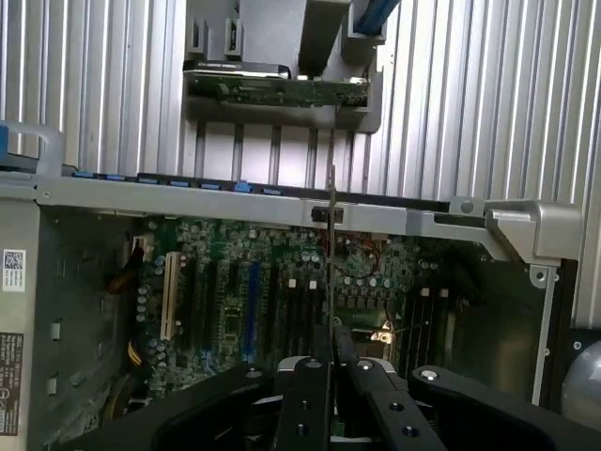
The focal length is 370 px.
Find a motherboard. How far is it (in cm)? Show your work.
Pixel: (232, 291)
Edge pixels: (135, 307), (431, 320)
Span in the image = sqrt((431 - 135)**2 + (320 - 307)**2) = 296 px
Actual span ~ 30.4 cm
Depth = focal length * actual span / span in the image = 370 * 30.4 / 296 = 38.0 cm
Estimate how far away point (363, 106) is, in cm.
35.4
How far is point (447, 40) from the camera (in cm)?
39.9
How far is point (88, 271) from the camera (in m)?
0.287
